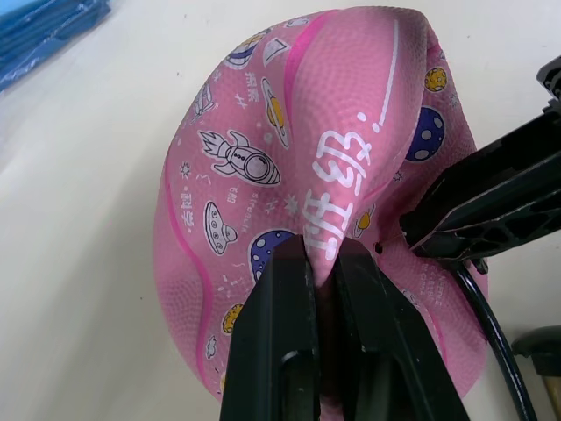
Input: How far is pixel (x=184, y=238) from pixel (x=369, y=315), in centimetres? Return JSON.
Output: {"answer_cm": 9.0}
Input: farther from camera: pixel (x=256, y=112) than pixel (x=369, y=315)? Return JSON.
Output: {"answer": true}
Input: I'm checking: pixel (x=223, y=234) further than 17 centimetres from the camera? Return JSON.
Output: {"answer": false}
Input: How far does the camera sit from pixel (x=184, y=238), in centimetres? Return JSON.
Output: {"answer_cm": 13.5}
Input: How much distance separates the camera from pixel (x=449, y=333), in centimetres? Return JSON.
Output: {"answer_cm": 13.4}
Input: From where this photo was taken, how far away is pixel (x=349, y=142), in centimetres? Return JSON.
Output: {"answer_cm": 7.8}
